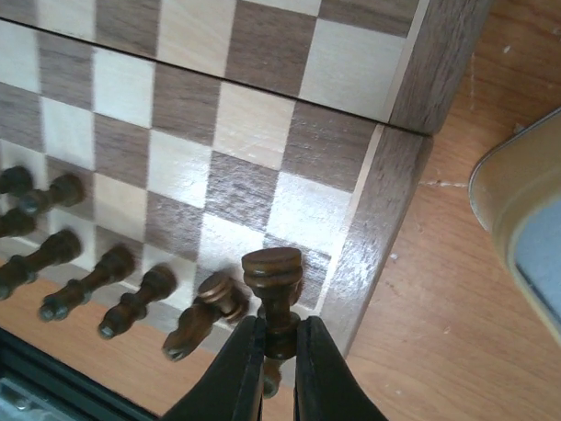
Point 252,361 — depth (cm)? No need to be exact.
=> roughly 7 cm
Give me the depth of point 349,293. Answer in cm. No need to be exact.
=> roughly 16 cm
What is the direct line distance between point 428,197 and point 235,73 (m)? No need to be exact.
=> roughly 0.10 m
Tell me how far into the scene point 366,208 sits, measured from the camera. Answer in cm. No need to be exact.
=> roughly 14 cm
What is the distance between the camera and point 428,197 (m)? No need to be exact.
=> roughly 0.16 m
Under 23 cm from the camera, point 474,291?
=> yes
